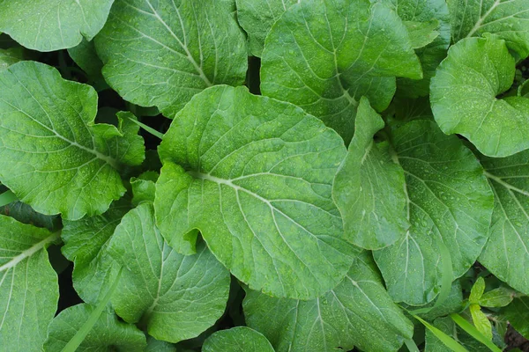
| depth at the leafy green vegetable at (255, 192) (centimeters) | 60.7 |
| distance camera to the spot at pixel (302, 189) (centimeters) | 59.7 |
| the spot at pixel (413, 150) depth from viewpoint (centimeters) | 66.8 |
| the spot at pixel (468, 11) depth estimate (centimeters) | 66.9 |
| distance the spot at pixel (147, 230) to the leafy green vegetable at (255, 192) (centimeters) | 9.1 |
